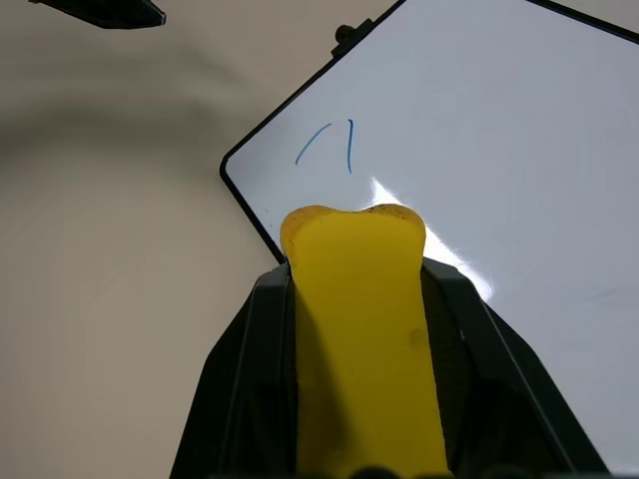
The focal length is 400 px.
What's the depth of point (302, 236) in this frame?
=> ~91 mm
How far is point (287, 273) from me, looking through this camera?
=> ~91 mm
depth of point (369, 96)
=> ~234 mm
How far is point (461, 280) from me, looking through this camera?
=> ~82 mm
Point (492, 169) to point (461, 280), how far?
=> ~128 mm
dist point (287, 273) to point (325, 416)?
=> ~31 mm
